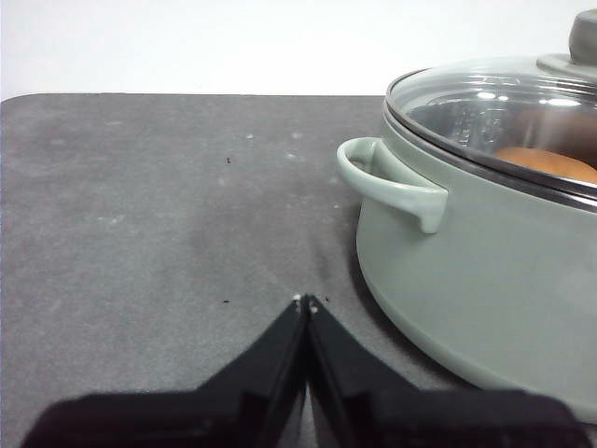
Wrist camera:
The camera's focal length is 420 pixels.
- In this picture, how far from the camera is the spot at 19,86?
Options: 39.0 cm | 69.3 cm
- 69.3 cm
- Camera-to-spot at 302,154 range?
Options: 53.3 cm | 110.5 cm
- 53.3 cm
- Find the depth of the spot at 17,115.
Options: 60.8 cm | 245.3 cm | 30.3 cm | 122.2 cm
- 60.8 cm
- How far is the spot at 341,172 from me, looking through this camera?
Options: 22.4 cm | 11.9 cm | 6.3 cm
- 22.4 cm
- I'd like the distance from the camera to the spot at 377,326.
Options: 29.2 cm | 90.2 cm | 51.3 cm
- 29.2 cm
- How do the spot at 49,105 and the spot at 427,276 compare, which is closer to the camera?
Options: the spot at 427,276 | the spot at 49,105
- the spot at 427,276
